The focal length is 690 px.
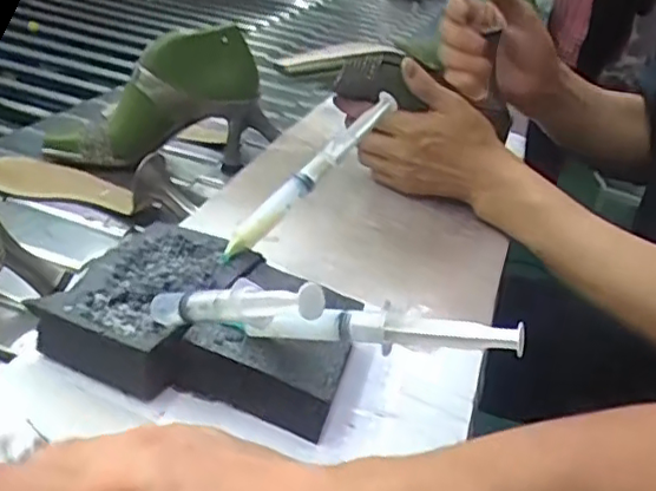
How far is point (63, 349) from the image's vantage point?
0.379 m

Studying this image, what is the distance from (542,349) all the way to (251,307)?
0.325 meters

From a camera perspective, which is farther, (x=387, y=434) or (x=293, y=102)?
(x=293, y=102)

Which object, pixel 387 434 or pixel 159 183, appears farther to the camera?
pixel 159 183

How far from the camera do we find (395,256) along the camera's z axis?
1.864ft

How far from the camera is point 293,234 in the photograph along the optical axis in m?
0.554

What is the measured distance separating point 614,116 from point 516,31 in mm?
164

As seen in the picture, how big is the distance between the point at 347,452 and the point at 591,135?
56.2cm

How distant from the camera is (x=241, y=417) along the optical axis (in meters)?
0.374

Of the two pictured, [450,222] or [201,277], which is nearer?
[201,277]

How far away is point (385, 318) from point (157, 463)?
5.79 inches

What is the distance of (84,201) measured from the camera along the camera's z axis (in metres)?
0.657

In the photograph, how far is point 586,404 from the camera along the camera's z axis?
561 millimetres

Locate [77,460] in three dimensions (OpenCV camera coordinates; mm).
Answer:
(-88, 76, 242)

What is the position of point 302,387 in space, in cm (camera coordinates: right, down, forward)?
(-1.3, 7.4, 35.9)

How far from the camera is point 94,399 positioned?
0.368 metres

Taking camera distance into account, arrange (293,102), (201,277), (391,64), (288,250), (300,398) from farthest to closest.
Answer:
(293,102) > (391,64) > (288,250) > (201,277) > (300,398)

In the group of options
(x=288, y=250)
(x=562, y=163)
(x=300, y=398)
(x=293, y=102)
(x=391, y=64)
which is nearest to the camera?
(x=300, y=398)

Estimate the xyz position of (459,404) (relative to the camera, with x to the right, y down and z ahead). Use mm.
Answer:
(79, 95, 414)

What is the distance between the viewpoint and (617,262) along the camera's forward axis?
55.9cm

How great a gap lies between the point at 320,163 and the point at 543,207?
22.3cm

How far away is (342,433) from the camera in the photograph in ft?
1.245

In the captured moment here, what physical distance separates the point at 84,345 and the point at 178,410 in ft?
0.202
